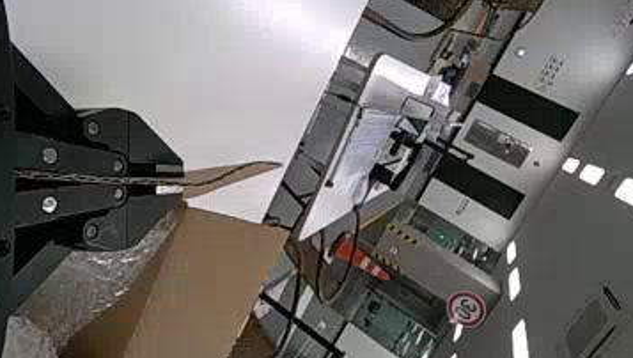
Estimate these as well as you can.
[request] Is pixel (199, 247) located more distant from the camera compared to pixel (367, 139)?
[reply] no
[request] Is pixel (421, 192) located more distant from the camera compared to pixel (596, 282)?
[reply] yes
[request] Is pixel (509, 105) located more distant from the camera compared to pixel (582, 355)?
[reply] yes
[request] Please give distance of pixel (596, 282) from pixel (421, 192). Use a full sentence.
[reply] Pixel (596, 282) and pixel (421, 192) sit about 19.2 feet from each other.
[request] In this picture, how far from the camera is pixel (178, 247)? Use a full sentence.
[reply] The estimated depth of pixel (178, 247) from the camera is 0.8 feet.
[request] From pixel (582, 355), how far is pixel (178, 247)? Use a full sentence.
[reply] The actual distance between pixel (582, 355) and pixel (178, 247) is close to 14.1 feet.
